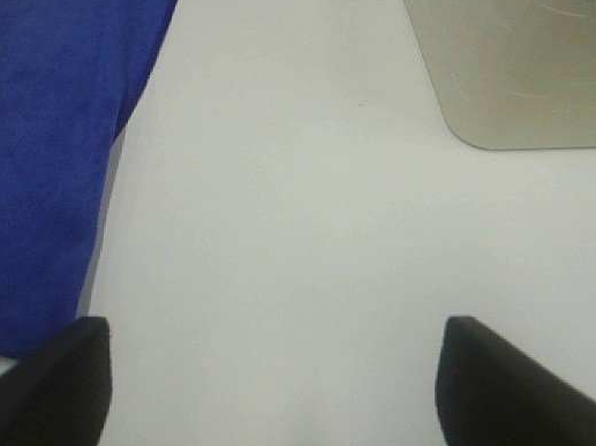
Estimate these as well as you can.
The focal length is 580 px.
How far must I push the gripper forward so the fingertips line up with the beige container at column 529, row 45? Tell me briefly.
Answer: The beige container at column 529, row 45: 10.3 inches.
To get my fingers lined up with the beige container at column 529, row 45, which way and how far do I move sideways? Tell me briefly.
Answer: I'd say 6.3 inches to the right.
